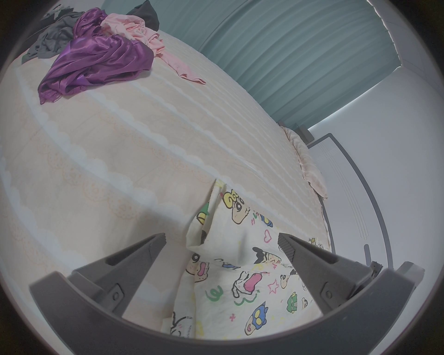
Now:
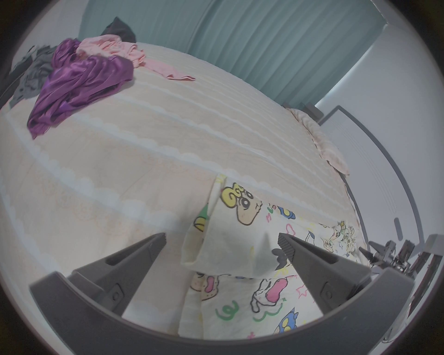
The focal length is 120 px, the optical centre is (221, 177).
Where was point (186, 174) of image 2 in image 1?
[191, 174]
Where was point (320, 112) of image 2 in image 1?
[311, 136]
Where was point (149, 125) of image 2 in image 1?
[162, 121]
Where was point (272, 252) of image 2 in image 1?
[253, 249]
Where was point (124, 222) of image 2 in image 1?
[134, 208]
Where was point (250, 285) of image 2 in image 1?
[232, 274]
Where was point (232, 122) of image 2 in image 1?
[232, 133]
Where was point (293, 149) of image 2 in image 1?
[279, 166]
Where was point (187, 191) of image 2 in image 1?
[190, 189]
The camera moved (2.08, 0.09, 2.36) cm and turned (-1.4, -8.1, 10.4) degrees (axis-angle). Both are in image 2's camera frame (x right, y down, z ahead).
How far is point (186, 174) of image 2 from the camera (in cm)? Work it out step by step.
In image 1: (191, 174)
Lens distortion: small
With the camera's turn undone = (191, 174) rotated by (1.4, 8.1, -10.4) degrees = (208, 175)
Parallax in x = 208 - 186 = 22 px
Pixels from centre = 208 - 221 = -13 px
Depth = (focal length * move right - pixels from centre * move ahead) / parallax = (120 * 2.08 - (-13) * 2.36) / 22 = (249.6 - (-30.68)) / 22 = 280.28 / 22 = 12.7 cm
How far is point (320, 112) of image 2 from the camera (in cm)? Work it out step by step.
In image 1: (311, 136)
Lens distortion: too large to triangulate
Depth by eye ~ 102.3 cm
